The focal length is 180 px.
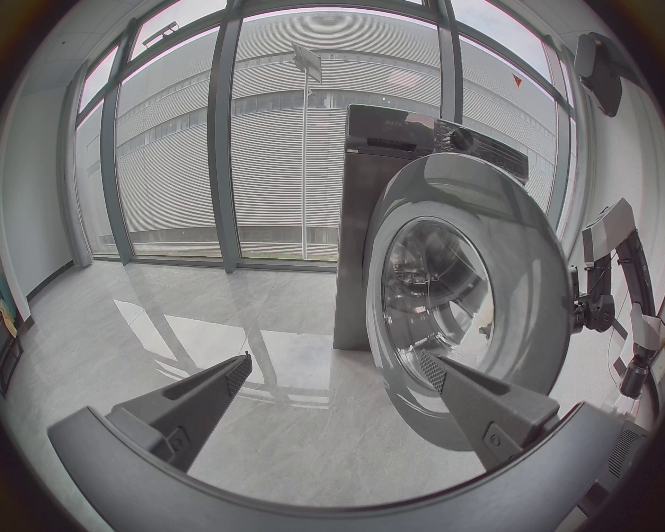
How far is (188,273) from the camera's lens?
3.953 feet

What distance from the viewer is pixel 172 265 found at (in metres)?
1.308

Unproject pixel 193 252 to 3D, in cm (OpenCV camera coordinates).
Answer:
(-118.9, -11.2, 131.6)

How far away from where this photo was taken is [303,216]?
122.3cm

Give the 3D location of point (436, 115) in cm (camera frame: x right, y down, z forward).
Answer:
(68.9, -98.8, 85.7)

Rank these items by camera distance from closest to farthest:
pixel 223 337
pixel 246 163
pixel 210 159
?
pixel 223 337
pixel 210 159
pixel 246 163

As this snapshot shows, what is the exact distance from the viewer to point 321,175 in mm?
1091

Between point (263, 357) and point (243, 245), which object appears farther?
point (243, 245)

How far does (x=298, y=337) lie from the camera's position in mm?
780

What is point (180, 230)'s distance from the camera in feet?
4.015

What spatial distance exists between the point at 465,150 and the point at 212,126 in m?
1.284

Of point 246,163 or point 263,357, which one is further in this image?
point 246,163

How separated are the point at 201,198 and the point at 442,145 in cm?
146.4

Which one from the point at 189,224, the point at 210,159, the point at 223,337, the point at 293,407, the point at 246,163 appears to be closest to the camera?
the point at 293,407

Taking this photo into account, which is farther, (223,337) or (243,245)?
(243,245)

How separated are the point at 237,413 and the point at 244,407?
0.101ft

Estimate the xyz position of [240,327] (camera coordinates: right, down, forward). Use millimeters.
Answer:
(-448, 302, 801)

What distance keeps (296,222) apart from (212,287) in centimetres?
73.7

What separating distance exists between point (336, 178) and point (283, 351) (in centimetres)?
103.4

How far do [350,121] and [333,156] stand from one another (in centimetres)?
77.3

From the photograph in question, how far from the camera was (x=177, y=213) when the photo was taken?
115.8 centimetres

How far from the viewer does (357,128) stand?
0.351 m

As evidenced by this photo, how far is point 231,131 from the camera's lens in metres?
0.940
